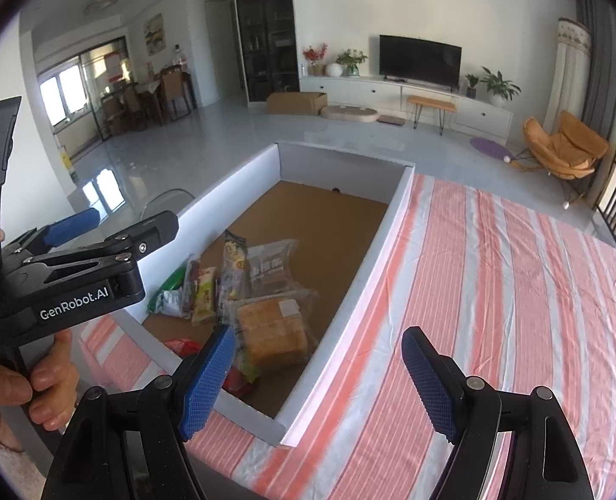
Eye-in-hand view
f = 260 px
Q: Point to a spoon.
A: There isn't a spoon in this view.
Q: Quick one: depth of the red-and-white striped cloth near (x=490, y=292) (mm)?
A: The depth is 343 mm.
